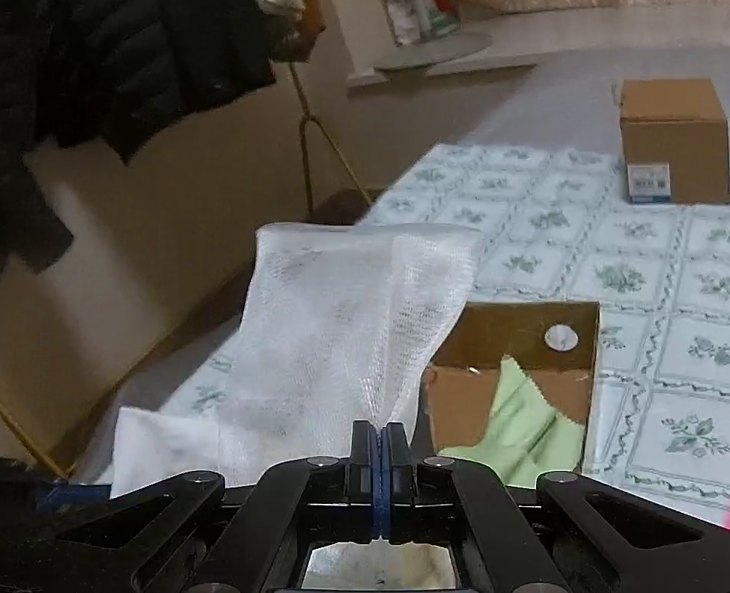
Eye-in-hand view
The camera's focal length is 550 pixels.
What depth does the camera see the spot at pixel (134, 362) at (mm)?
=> Depth: 1450 mm.
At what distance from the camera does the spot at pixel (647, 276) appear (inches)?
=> Depth: 18.6 in.
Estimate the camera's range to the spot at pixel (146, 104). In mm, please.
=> It's roughly 878 mm from the lens.
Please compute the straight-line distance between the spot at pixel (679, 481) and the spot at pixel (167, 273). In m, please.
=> I get 1.420 m.
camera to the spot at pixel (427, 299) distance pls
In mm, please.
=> Depth: 158 mm.
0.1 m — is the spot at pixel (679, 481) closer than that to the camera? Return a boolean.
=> False
